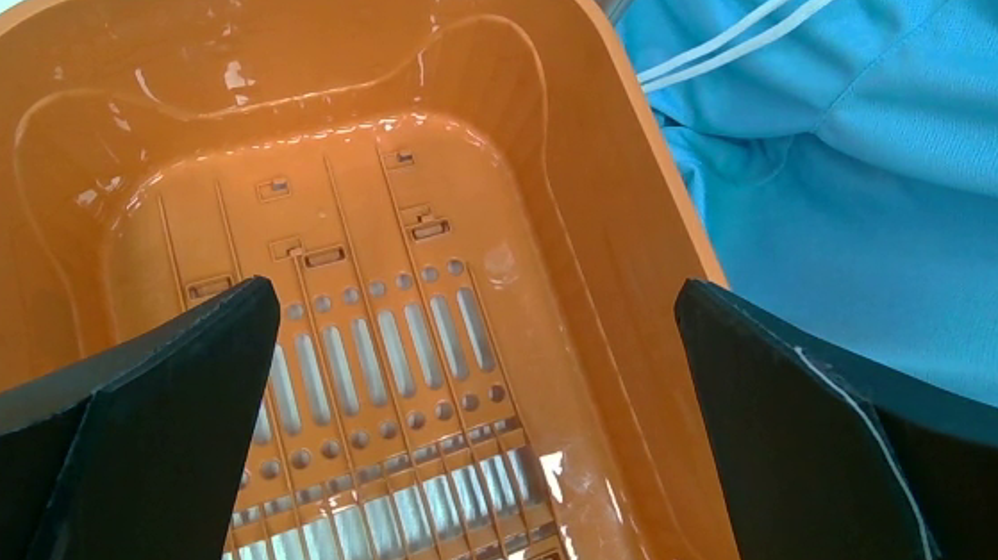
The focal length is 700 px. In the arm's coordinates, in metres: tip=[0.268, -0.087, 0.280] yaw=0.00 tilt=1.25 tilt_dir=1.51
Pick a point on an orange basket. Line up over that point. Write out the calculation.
Orange basket: at (24, 132)
Spot straight below the gripper: (398, 414)
Offset right in the picture ~ -0.169 m
Offset up in the picture ~ 0.097 m
Picture right, in the arm's axes = (cos(yaw), sin(yaw)) = (cos(0.00), sin(0.00)) = (1.000, 0.000)
Picture up, in the arm's axes = (-sin(yaw), cos(yaw)) = (0.000, 1.000)
Move = offset right * picture right + offset up * picture up = -0.169 * (1.000, 0.000) + 0.097 * (0.000, 1.000) = (-0.169, 0.097) m
Target = tip + move = (0.268, -0.087) + (-0.169, 0.097) = (0.099, 0.010) m
Length of the move = sqrt((-0.169)**2 + 0.097**2) = 0.195 m
Lined up before the move (within 0.02 m)? 0.195 >= 0.02, so no
